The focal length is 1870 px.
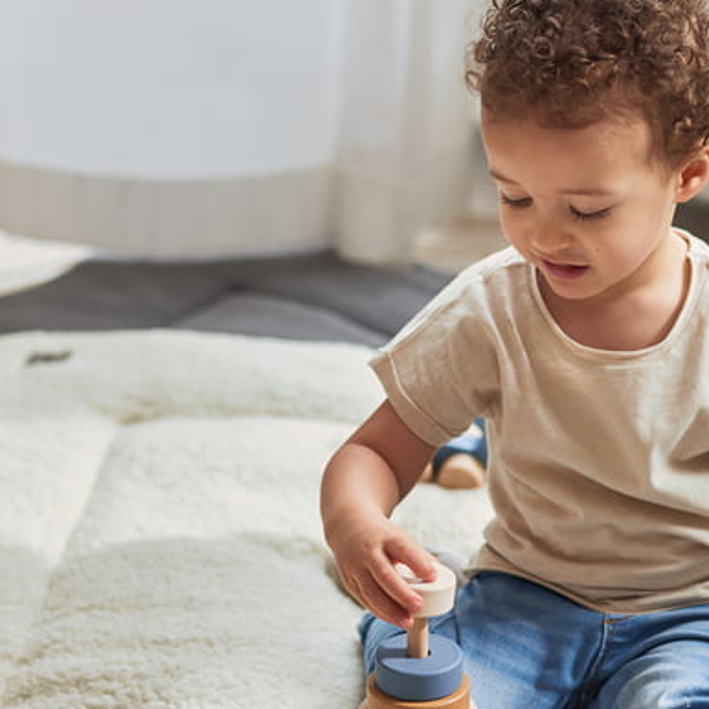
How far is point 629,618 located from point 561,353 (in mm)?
194

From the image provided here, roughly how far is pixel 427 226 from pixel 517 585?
0.94 metres

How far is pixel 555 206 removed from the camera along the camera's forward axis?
46.3 inches

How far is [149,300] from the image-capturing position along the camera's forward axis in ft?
6.89

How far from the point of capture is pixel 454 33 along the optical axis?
7.03 ft

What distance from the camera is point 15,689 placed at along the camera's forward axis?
138 centimetres

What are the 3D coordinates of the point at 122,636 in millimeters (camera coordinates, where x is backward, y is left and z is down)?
(-1410, 177, 214)

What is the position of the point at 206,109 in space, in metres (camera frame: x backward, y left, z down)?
(-2.13, 0.17, -0.28)

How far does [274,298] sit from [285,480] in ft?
1.69

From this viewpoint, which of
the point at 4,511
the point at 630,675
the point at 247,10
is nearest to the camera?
the point at 630,675

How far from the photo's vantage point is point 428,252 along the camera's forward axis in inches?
91.9

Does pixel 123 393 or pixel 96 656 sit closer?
pixel 96 656

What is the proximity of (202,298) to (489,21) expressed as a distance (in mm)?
953

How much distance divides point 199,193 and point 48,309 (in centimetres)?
23

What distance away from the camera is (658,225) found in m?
1.22

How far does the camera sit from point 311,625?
4.64 feet

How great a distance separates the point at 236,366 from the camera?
1776 mm

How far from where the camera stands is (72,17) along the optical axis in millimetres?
2086

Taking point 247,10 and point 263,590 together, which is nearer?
point 263,590

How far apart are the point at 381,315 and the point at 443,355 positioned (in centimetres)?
75

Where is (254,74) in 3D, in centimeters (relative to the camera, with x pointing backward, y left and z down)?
(-213, 11, -31)

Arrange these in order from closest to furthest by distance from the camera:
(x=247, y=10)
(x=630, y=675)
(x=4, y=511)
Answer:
(x=630, y=675), (x=4, y=511), (x=247, y=10)

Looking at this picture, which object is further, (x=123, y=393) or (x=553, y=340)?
(x=123, y=393)
